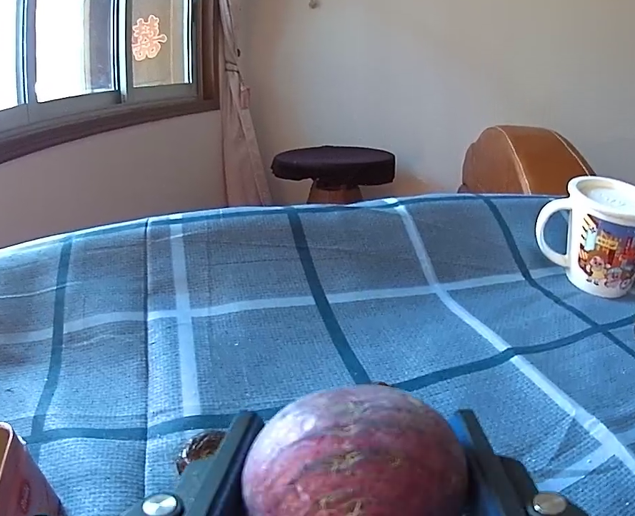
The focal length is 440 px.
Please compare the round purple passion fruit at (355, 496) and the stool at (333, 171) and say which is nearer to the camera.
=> The round purple passion fruit.
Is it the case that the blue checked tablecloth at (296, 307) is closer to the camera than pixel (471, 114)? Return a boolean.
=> True
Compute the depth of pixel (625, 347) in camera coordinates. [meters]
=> 0.27 metres.
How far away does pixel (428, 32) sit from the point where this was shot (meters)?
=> 2.10 metres.
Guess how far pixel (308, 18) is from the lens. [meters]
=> 2.23 metres.
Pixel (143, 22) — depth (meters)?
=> 1.75 metres.
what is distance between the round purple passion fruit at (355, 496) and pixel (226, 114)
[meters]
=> 2.40 metres.
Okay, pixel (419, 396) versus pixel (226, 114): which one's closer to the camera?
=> Pixel (419, 396).
